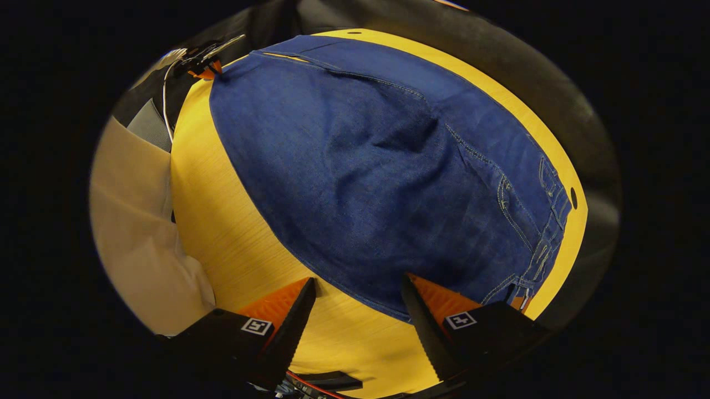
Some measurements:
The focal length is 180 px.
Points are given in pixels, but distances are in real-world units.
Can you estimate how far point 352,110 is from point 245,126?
around 13.6 cm
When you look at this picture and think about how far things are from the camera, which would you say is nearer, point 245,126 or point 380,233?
point 380,233
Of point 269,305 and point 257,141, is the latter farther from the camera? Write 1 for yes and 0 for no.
1
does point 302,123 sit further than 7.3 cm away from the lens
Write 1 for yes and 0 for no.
1
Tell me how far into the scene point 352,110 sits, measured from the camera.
around 16.9 cm
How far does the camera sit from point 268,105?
around 17.9 cm
